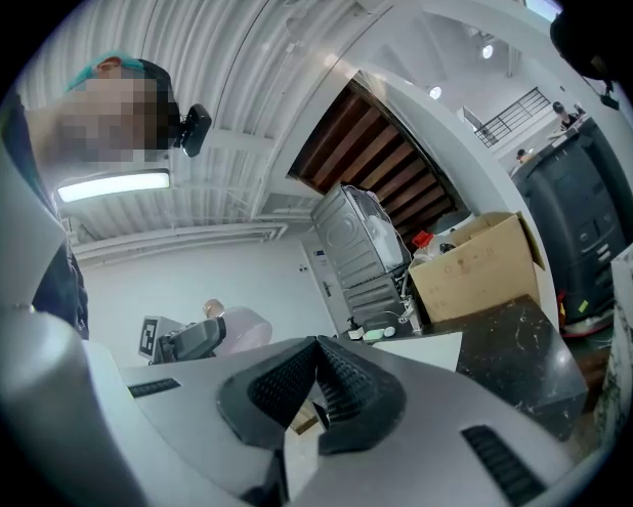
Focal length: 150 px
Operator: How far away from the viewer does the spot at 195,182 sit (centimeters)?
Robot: ~145.3 cm
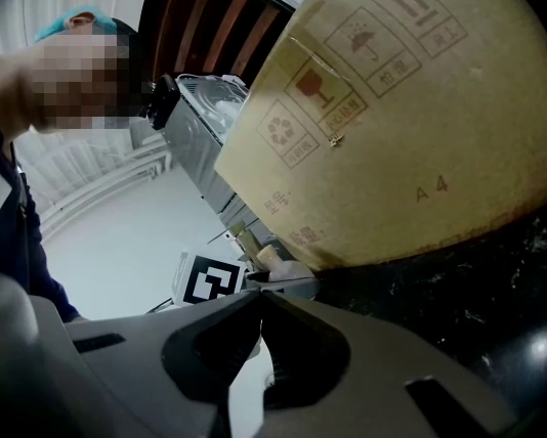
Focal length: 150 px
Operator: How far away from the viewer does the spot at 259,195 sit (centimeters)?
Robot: ~25.6 cm
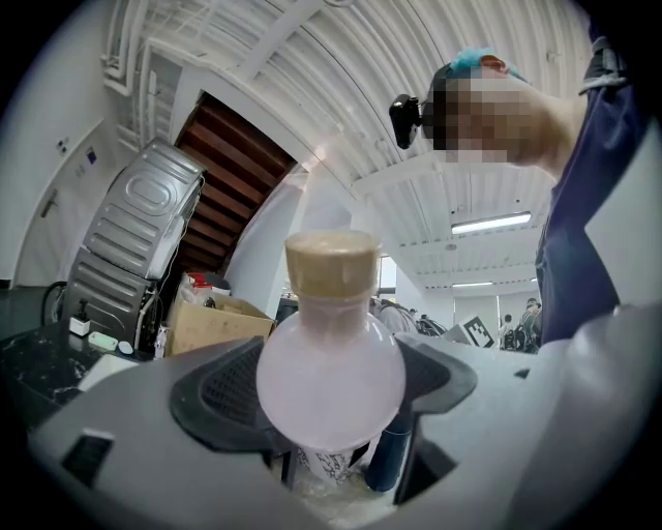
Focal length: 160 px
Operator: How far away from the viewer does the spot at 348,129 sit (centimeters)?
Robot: ~123.7 cm
